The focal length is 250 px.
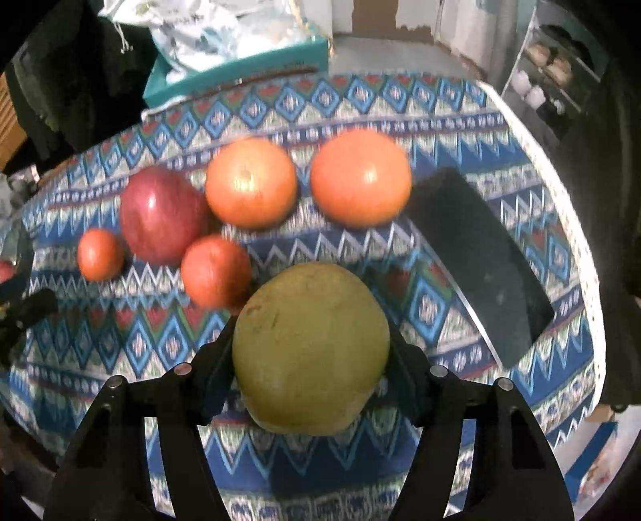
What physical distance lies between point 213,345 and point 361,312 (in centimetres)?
5.7

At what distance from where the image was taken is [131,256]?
6.87 inches

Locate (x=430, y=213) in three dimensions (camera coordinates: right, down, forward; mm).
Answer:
(88, -33, 164)

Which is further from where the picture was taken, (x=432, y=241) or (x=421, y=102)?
(x=421, y=102)

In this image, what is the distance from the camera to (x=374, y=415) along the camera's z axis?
12.3cm

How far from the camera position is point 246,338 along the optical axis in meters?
0.082

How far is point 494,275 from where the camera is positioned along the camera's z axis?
0.463 feet

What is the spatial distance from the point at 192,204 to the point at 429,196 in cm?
16.7

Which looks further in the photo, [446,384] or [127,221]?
[127,221]

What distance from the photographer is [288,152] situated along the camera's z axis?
0.647ft

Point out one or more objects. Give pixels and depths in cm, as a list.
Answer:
- large yellow-green fruit (311,349): 7.4 cm
- red apple (160,217): 12.3 cm
- patterned tablecloth (441,120): 19.6 cm
- flat black slab (481,265): 14.6 cm

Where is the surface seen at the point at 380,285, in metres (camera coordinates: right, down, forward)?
(0.046, 0.017, 0.158)

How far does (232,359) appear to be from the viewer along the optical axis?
8.8 cm

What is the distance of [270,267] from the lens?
0.169 meters

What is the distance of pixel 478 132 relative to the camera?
0.184 meters

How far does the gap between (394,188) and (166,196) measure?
0.132m

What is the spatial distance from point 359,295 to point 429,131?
0.648 feet

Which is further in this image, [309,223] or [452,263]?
[309,223]
